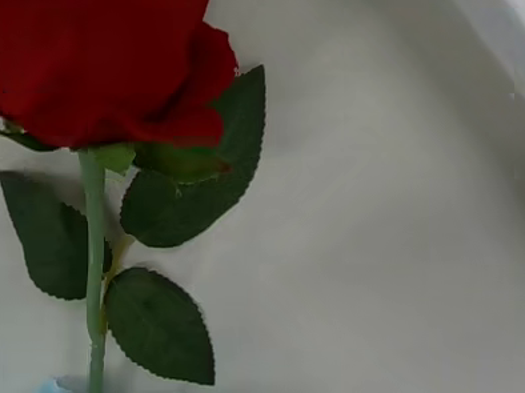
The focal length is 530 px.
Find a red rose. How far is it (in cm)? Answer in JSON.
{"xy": [57, 13], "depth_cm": 11.5}
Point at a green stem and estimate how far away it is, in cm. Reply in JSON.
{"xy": [89, 176], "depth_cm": 16.5}
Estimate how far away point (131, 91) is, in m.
0.126
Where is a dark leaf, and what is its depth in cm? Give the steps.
Location: (53, 241)
Opposite edges: (35, 180), (74, 299)
Apparent span = sqrt((74 - 35)^2 + (299 - 180)^2) = 125 px
Physical span: about 4.7 cm
Distance from the camera = focal length * physical span / apparent span = 530 * 4.7 / 125 = 19.9 cm
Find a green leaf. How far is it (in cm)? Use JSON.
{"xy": [153, 321], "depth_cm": 20.3}
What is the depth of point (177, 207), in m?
0.191
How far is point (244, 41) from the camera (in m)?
0.180
